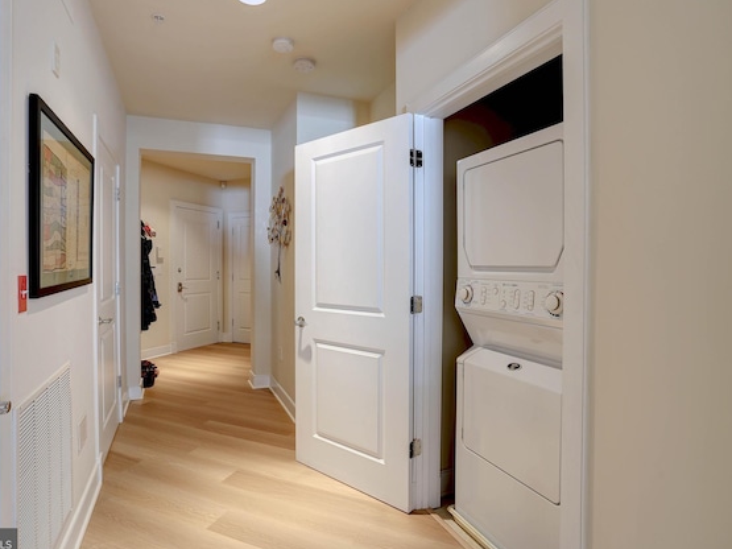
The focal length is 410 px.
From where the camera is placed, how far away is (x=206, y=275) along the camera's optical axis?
632 cm

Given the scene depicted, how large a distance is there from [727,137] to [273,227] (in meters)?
3.37

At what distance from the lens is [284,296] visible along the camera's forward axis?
3533mm

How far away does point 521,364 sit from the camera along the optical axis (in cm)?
170

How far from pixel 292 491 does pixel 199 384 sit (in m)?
2.38

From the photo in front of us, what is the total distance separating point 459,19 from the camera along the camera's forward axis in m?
1.80

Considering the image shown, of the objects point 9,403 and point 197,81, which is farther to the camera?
point 197,81

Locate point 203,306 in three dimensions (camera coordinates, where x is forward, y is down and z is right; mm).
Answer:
(6273, 501, -2527)

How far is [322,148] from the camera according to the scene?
243 centimetres

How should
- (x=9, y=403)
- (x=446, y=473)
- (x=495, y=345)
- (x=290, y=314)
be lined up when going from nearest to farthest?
1. (x=9, y=403)
2. (x=495, y=345)
3. (x=446, y=473)
4. (x=290, y=314)

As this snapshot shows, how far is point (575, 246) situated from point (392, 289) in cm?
100

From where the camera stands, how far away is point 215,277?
6.53 meters

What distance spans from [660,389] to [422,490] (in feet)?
4.63

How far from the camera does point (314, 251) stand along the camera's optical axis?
8.16ft

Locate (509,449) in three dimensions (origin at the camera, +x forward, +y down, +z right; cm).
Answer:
(169, 71, 58)

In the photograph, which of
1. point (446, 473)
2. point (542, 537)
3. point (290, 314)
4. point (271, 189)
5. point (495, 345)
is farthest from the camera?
point (271, 189)

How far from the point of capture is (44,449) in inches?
53.4

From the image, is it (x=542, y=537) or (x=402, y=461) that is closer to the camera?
(x=542, y=537)

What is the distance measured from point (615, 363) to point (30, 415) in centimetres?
174

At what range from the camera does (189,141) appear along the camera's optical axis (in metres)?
3.75

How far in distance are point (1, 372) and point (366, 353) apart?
5.09 ft

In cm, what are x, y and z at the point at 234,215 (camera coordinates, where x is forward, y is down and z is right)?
(668, -97, -218)
